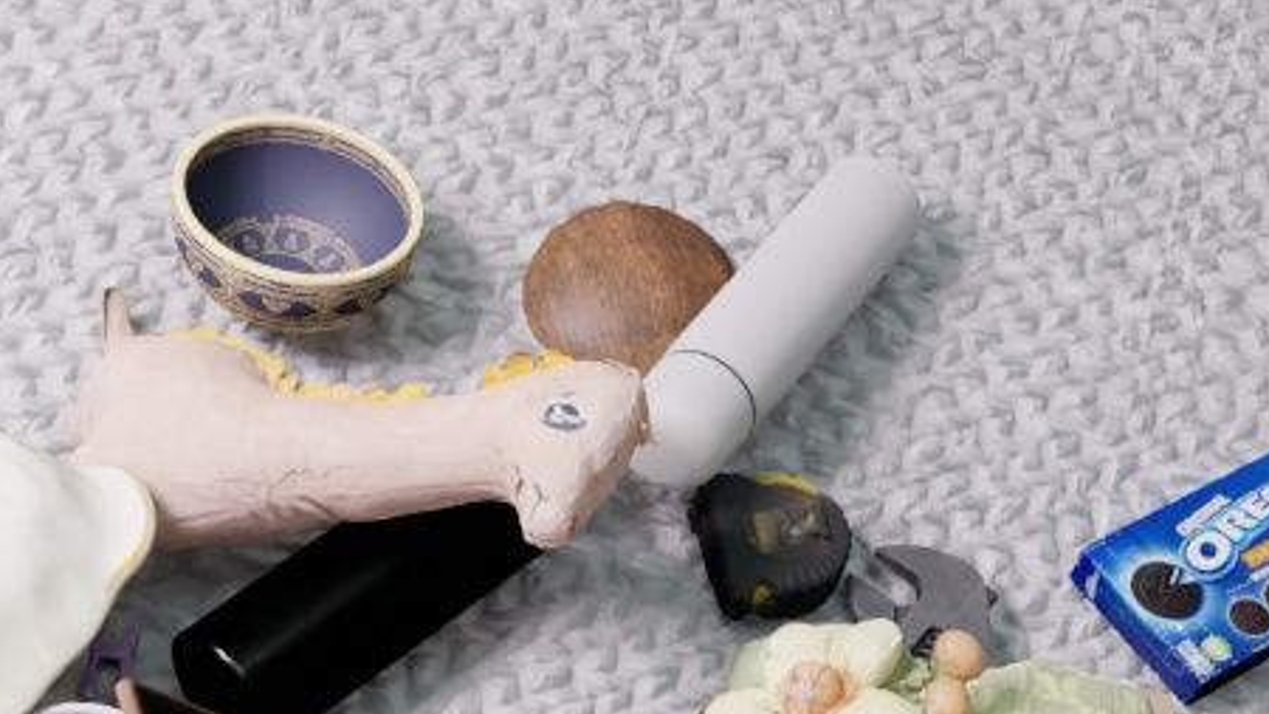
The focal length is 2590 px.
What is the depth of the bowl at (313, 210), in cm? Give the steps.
Edge pixels: (172, 221), (422, 221)
True size across the view ≈ 11.4 cm
Size in pixels = 422 - 172 = 250 px
Depth = focal length × true size / size in pixels = 2590 × 11.4 / 250 = 118.1 cm
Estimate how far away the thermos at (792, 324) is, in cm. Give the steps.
Edge pixels: (899, 169), (636, 477)
True size across the view ≈ 18.4 cm
Size in pixels = √((899 - 636)² + (477 - 169)²) = 405 px
Depth = focal length × true size / size in pixels = 2590 × 18.4 / 405 = 117.7 cm
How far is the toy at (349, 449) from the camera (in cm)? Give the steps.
Edge pixels: (76, 401), (622, 480)
True size across the view ≈ 22.9 cm
Size in pixels = √((622 - 76)² + (480 - 401)²) = 552 px
Depth = focal length × true size / size in pixels = 2590 × 22.9 / 552 = 107.4 cm
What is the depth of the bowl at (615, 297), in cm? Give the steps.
Edge pixels: (673, 211), (549, 350)
True size across the view ≈ 8.7 cm
Size in pixels = √((673 - 549)² + (350 - 211)²) = 186 px
Depth = focal length × true size / size in pixels = 2590 × 8.7 / 186 = 121.1 cm
